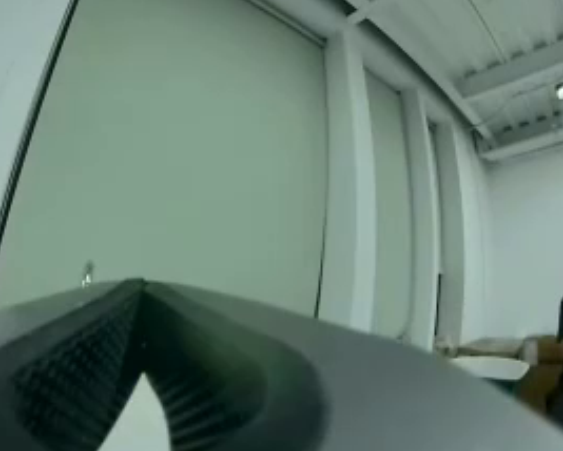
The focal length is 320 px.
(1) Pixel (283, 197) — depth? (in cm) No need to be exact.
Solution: 161
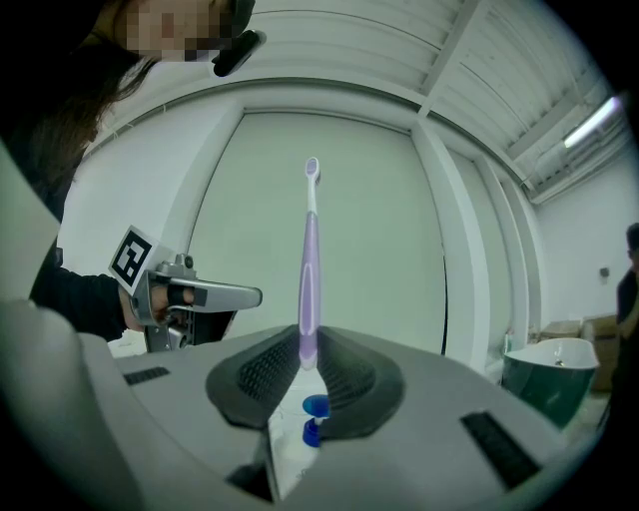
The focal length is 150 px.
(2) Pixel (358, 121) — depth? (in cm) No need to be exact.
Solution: 103
